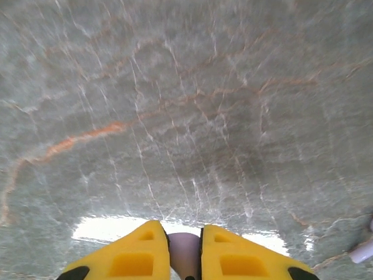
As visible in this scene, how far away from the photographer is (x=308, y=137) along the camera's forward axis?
14.3 cm

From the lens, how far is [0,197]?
0.568 ft

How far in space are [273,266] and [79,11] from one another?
165 millimetres

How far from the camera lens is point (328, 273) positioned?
14.7 centimetres

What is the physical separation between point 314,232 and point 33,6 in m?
0.213

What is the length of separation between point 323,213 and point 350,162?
1.25 inches

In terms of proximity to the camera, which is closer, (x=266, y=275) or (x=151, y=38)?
(x=266, y=275)

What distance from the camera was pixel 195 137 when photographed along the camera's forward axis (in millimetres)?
151

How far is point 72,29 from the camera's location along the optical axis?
0.513 feet

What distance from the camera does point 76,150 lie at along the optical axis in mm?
163

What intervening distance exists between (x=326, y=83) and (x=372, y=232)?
8.6 centimetres

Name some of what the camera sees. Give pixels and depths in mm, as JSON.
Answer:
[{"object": "lilac earbud", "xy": [182, 256], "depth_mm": 89}]

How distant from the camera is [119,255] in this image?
7.0 cm

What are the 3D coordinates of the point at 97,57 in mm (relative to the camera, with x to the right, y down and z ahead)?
(-53, -49, 156)

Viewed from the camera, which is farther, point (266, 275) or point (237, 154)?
point (237, 154)

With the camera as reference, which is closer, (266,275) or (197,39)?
(266,275)

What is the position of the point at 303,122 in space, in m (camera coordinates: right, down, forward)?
(0.064, -0.010, 0.142)

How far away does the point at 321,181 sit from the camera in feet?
0.471
